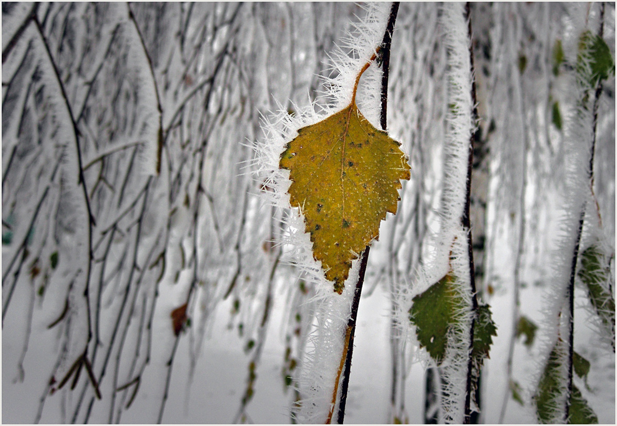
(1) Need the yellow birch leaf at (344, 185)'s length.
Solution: 0.044 m
